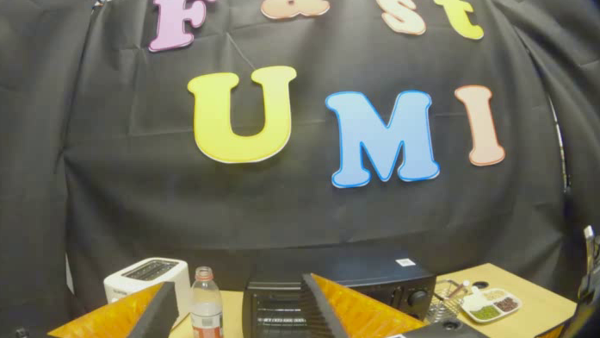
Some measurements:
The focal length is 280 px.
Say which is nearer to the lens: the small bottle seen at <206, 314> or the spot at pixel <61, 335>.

spot at pixel <61, 335>

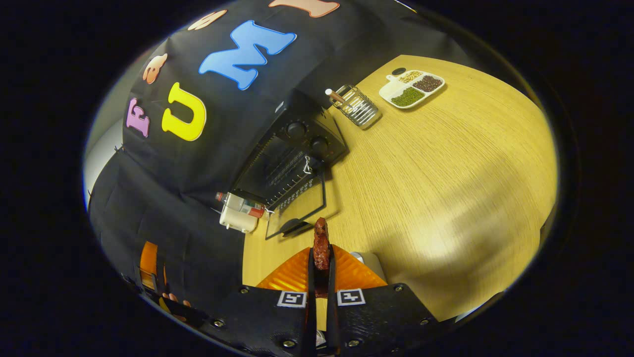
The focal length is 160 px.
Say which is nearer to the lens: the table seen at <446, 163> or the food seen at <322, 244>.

food

